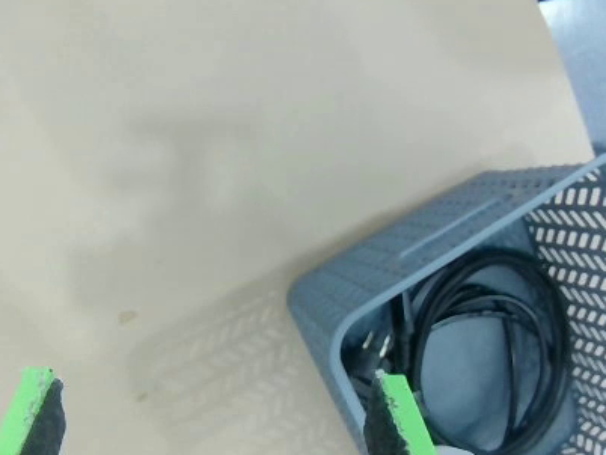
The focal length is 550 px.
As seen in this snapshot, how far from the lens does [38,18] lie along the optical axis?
313mm

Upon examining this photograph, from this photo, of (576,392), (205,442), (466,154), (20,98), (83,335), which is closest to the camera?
(20,98)

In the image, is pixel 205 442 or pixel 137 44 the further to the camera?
pixel 205 442

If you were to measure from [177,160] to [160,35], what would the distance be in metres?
0.09

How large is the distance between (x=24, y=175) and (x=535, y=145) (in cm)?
38.9

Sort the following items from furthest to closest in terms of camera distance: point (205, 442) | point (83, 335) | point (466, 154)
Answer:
point (466, 154), point (205, 442), point (83, 335)

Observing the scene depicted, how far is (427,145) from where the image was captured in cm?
39.7

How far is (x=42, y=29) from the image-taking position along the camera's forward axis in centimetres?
31.5

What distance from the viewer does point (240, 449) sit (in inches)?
15.02

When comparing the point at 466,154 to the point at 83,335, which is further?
the point at 466,154

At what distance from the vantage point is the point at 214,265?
363 mm

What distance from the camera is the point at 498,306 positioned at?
41.8 centimetres

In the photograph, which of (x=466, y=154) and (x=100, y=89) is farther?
(x=466, y=154)

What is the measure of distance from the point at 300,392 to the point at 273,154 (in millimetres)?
173

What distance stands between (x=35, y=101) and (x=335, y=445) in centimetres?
33.1

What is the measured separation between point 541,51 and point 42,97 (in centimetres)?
39.0

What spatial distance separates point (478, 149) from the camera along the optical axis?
1.345 feet

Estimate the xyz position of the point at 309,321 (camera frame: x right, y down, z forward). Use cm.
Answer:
(0.4, 5.5, 31.9)

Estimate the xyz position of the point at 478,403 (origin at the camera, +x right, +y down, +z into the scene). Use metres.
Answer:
(0.150, 0.147, 0.432)

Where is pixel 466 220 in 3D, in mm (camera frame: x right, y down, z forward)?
(98, -4, 319)

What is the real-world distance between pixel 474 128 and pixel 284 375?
235mm

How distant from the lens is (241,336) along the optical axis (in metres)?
0.37

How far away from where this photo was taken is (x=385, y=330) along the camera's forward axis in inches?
15.00
